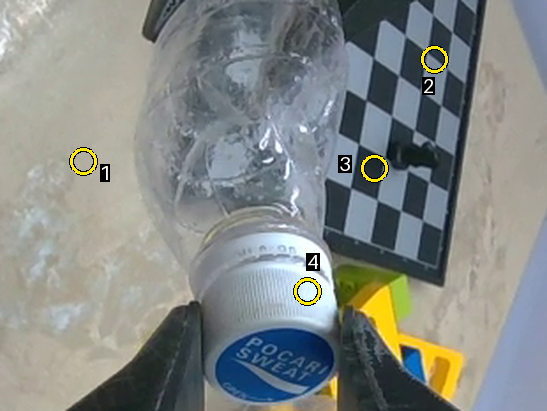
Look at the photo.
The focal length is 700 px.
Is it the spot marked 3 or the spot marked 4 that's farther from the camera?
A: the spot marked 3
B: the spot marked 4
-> A
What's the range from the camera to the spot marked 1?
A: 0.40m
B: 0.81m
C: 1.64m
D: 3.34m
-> A
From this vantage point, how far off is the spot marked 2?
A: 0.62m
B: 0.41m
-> A
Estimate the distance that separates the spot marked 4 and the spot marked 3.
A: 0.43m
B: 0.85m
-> A
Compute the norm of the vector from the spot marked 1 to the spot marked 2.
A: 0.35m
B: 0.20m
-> A
